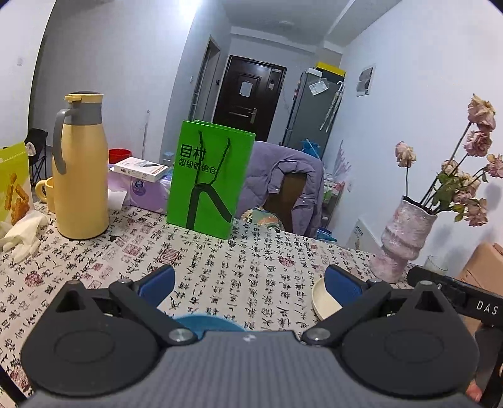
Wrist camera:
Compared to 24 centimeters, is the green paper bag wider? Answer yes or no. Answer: no
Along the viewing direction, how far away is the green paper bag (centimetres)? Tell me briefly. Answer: 54 centimeters, roughly.
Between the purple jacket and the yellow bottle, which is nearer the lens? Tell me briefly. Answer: Looks like the yellow bottle.
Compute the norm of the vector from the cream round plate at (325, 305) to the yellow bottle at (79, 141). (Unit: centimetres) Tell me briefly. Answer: Close to 62 centimeters.
